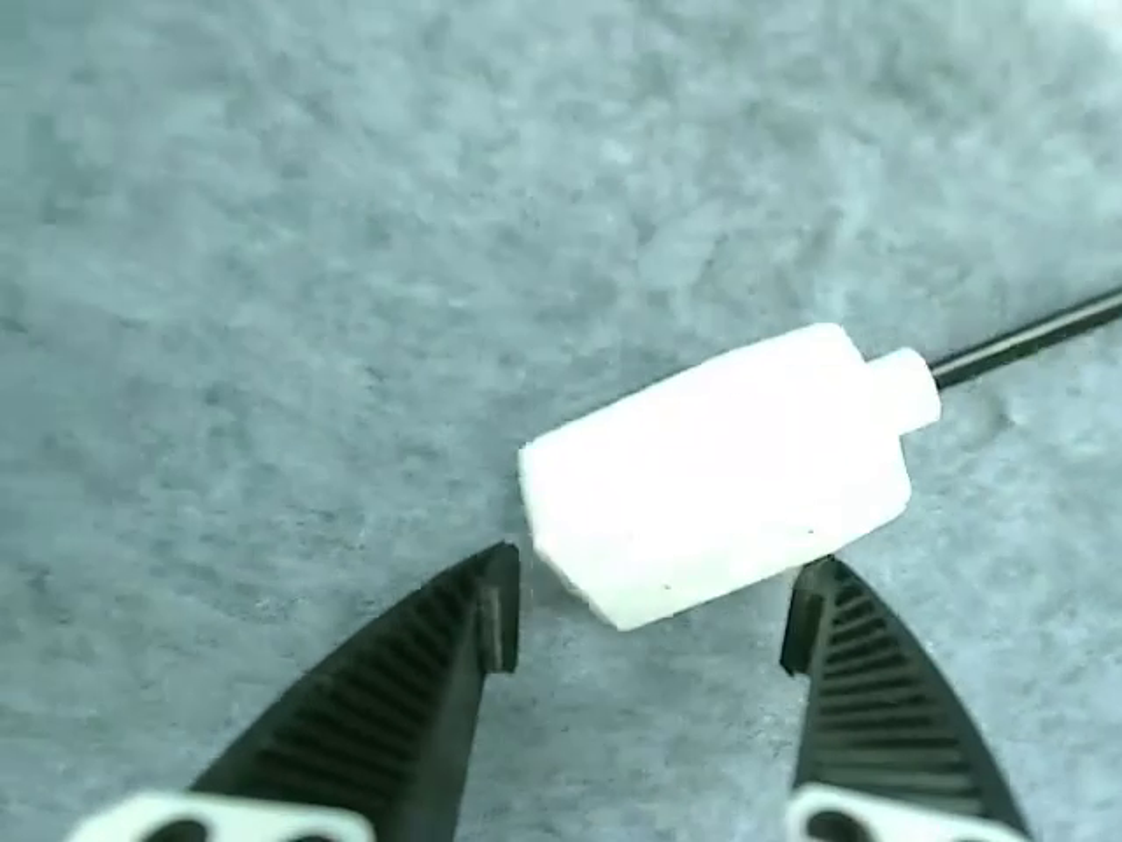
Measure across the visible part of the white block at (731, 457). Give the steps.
Physical size ≈ 3.2 cm
Edge pixels: (696, 368), (777, 572)
Size in the image = √((777 - 696)² + (572 - 368)²) = 219 px
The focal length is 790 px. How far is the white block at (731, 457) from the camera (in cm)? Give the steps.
Distance from the camera = focal length · physical size / size in the image = 790 · 3.2 / 219 = 11.5 cm
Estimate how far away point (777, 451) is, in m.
0.10
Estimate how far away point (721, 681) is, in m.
0.15
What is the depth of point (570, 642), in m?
0.15
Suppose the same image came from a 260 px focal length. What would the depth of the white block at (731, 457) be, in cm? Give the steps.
Distance from the camera = focal length · physical size / size in the image = 260 · 3.2 / 219 = 3.8 cm
